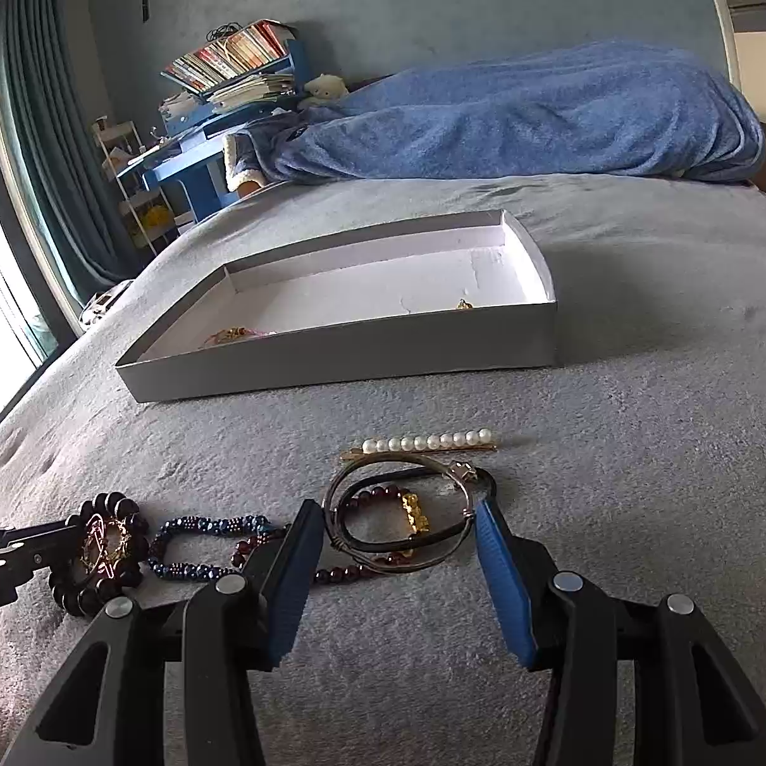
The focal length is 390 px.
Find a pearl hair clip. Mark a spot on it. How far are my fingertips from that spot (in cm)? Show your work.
Where the fingertips would meet: at (398, 522), depth ≈ 12.9 cm
Pearl hair clip: at (465, 441), depth ≈ 16.2 cm
Ahead = object depth - fingertip depth = 16.2 - 12.9 = 3.3 cm
Right of the fingertips ≈ 2.8 cm
Down from the fingertips ≈ -2.6 cm
Straight-line distance = sqrt(ahead^2 + right^2 + down^2) = sqrt(3.3^2 + 2.8^2 + (-2.6)^2) = 5.0 cm
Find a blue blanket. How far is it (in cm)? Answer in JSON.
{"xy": [503, 129], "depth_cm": 66.1}
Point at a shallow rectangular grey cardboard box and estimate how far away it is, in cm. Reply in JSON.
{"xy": [360, 272], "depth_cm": 33.4}
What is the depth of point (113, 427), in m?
0.25
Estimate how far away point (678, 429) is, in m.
0.14
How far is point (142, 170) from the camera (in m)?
1.23
